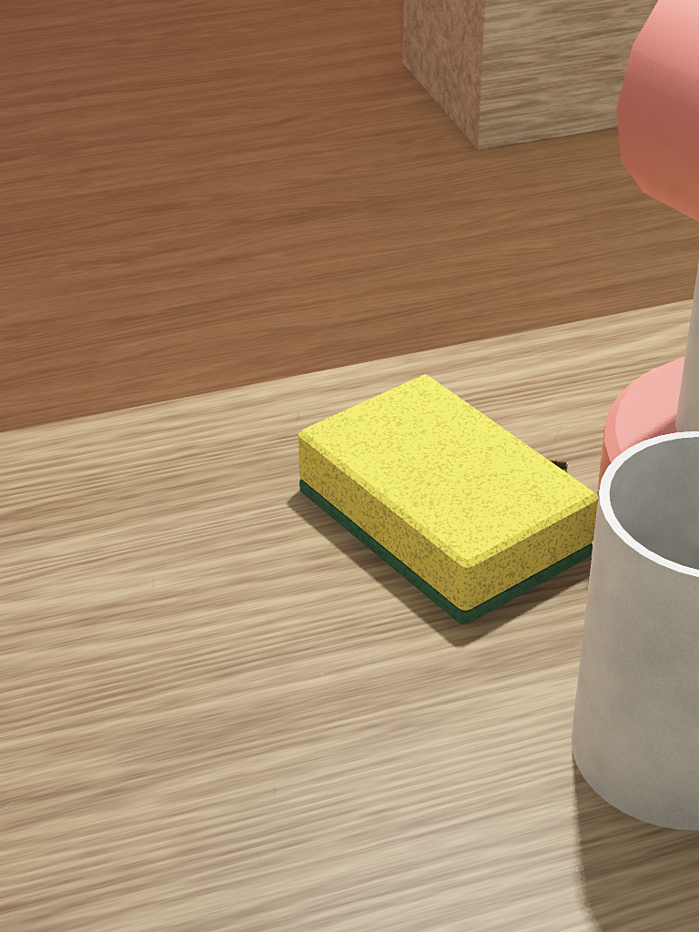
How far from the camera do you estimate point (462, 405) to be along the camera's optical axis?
684 mm

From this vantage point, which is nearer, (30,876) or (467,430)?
(30,876)

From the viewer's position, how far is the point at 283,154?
8.618 feet

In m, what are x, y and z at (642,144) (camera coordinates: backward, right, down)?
(-0.588, 0.102, -0.112)

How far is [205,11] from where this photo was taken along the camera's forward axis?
3.066 metres

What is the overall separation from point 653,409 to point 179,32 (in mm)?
2469

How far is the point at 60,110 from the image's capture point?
2.747 metres

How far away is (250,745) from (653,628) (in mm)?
152

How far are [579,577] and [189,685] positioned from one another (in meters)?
0.156

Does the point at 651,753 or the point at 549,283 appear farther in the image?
the point at 549,283

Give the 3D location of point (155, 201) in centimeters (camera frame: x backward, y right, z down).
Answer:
(-250.8, -28.7, -39.1)

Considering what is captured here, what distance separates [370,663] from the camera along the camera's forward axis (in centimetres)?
61.1

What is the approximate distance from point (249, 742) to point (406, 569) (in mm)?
101

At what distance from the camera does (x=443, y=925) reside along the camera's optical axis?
521 mm

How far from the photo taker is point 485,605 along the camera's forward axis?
2.059 feet

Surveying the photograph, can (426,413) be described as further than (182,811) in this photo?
Yes

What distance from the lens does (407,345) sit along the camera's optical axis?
2204 mm

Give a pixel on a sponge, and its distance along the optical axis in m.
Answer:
(447, 497), 0.638 m
